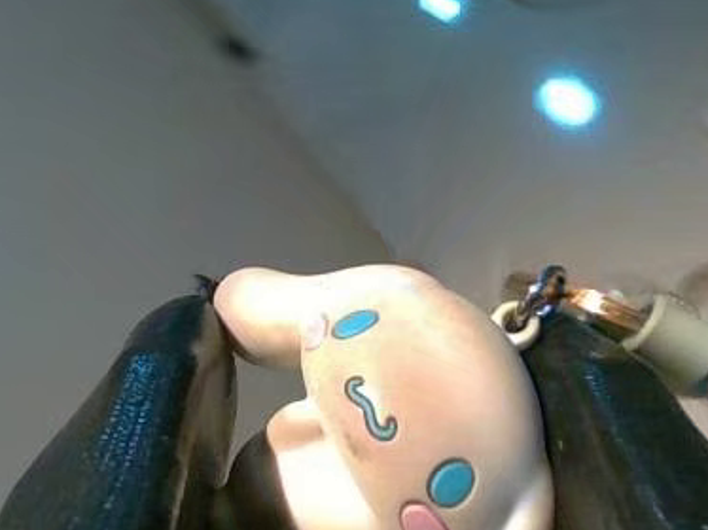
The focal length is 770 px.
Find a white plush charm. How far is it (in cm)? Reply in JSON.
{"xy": [406, 476], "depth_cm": 7.2}
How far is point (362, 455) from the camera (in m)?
0.075
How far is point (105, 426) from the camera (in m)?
0.069
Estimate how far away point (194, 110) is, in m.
0.849
